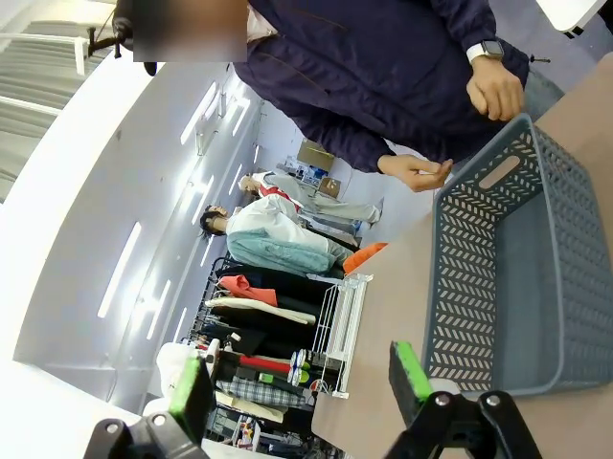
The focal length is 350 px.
Operator: Tell me if the spot at pixel column 454, row 155 is nearer to the camera than 200 cm. Return a boolean.
Robot: True
Operator: If I'm looking through this camera, how far away is the spot at pixel column 260, row 56?
Robot: About 61.8 cm.
Operator: In this picture, how far from the camera is the spot at pixel column 487, row 375?
Robot: About 42.6 cm.
